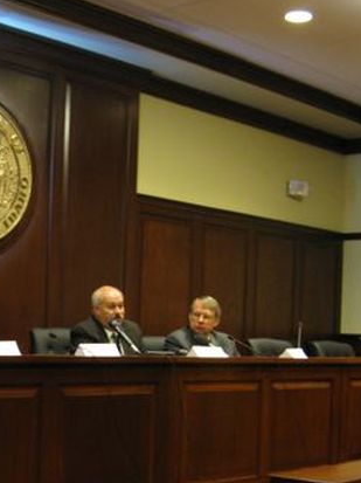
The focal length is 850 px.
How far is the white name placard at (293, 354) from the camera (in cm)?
524.8
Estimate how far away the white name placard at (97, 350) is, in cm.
395.8
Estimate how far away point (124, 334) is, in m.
4.330
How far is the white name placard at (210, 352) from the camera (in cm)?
460.9
